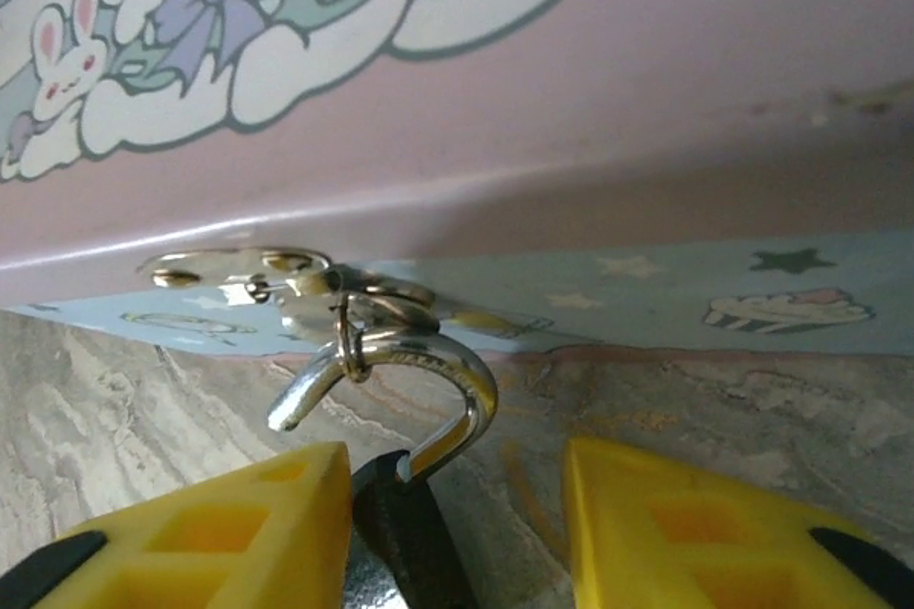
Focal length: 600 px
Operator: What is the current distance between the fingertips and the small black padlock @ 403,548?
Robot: Close to 0.015 m.
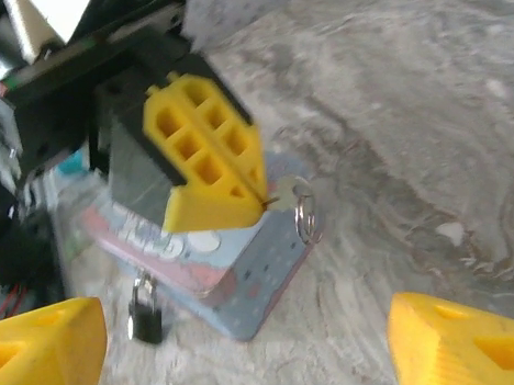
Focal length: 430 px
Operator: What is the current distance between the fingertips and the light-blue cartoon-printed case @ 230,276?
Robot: Close to 0.191 m.
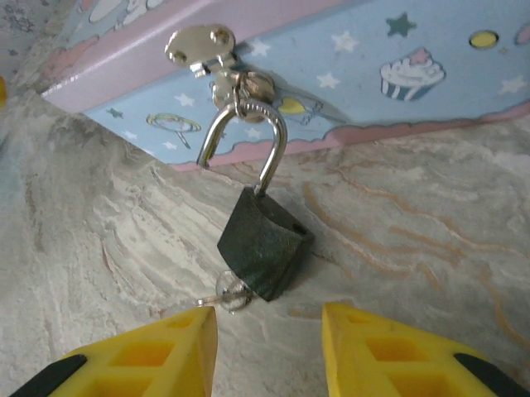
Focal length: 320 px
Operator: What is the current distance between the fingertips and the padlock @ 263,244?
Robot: Close to 0.025 m.
